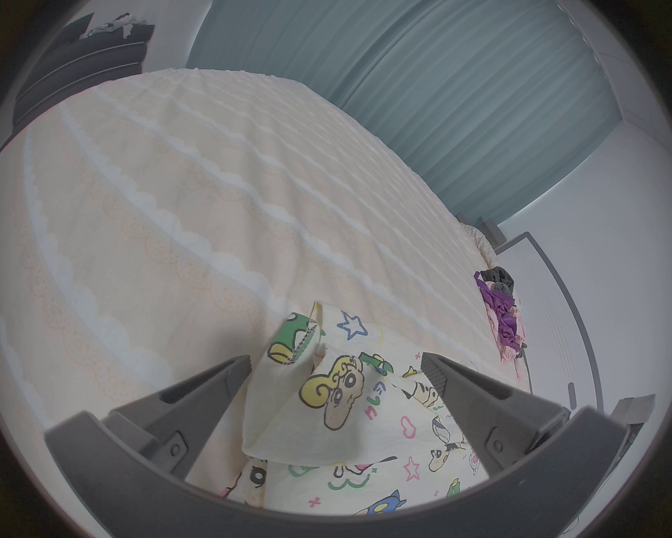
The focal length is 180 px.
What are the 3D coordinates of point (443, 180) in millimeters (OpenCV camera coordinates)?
(872, -713, 1248)

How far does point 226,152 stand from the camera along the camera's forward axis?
16.6 cm

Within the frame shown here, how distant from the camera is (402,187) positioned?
1.755 ft

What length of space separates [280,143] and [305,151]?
47 mm

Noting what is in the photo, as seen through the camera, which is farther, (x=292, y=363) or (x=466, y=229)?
(x=466, y=229)

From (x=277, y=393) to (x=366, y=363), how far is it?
0.205 ft

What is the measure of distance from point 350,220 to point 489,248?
1.298 metres

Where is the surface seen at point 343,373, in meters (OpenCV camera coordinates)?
(0.005, 0.063, 0.100)

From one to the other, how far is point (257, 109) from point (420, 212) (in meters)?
0.502

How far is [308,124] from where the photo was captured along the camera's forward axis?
1.209 ft

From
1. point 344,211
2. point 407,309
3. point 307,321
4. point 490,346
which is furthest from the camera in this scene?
point 490,346

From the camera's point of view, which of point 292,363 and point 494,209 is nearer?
point 292,363

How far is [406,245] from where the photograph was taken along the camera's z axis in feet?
1.027

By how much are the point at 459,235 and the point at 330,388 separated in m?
0.984

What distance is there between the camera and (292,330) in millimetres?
108

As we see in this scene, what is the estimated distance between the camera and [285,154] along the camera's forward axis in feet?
0.765

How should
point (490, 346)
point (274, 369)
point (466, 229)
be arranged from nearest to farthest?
1. point (274, 369)
2. point (490, 346)
3. point (466, 229)

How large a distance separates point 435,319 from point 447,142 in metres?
1.437

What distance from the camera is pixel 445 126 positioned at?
95.7 centimetres

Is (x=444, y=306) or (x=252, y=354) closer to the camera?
(x=252, y=354)

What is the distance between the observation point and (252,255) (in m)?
0.129

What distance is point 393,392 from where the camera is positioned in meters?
0.120

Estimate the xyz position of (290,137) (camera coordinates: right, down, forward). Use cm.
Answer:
(-7.8, -23.1, 27.3)
